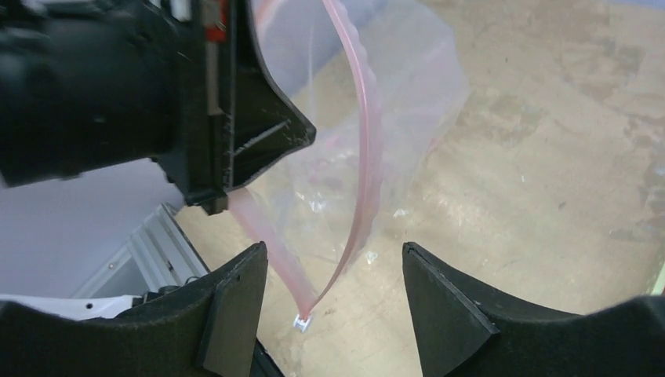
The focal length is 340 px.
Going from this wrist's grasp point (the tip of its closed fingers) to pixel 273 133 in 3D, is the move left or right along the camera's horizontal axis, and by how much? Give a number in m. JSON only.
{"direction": "left", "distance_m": 0.035}

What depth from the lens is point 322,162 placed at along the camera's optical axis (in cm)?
54.4

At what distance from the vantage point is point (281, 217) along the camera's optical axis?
0.52 metres

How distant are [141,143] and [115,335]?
0.10m

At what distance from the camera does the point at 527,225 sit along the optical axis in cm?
39.4

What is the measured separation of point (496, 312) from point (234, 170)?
0.14m

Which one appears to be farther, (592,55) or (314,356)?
(592,55)

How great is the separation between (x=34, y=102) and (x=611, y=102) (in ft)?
1.81

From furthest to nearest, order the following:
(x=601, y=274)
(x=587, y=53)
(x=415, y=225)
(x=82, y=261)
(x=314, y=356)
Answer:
(x=82, y=261)
(x=587, y=53)
(x=415, y=225)
(x=314, y=356)
(x=601, y=274)

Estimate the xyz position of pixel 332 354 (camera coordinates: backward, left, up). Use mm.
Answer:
(-402, 7, -191)

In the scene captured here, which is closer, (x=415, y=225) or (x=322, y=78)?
(x=415, y=225)

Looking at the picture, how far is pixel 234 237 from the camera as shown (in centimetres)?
53.7

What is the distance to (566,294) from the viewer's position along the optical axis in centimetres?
34.9

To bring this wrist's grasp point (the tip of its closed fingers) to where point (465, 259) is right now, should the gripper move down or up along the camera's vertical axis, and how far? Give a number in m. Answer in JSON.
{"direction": "down", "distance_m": 0.052}

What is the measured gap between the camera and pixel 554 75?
18.66 inches

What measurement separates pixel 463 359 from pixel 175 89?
0.405 ft

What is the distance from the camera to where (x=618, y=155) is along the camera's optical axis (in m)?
0.39

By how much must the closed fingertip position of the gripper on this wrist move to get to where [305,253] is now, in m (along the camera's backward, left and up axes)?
(-0.331, 0.045, -0.058)

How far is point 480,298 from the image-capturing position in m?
0.08

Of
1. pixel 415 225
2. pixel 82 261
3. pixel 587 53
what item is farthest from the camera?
pixel 82 261

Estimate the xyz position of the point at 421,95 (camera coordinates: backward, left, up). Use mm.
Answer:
(-533, -130, 153)

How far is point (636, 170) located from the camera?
0.38 metres

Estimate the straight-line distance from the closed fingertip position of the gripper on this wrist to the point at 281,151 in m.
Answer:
0.09

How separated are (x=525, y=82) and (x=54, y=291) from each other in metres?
0.81

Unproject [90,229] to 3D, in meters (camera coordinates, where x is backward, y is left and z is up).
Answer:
(-0.553, 0.408, -0.060)

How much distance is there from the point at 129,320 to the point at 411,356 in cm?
36.8

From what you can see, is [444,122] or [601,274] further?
[444,122]
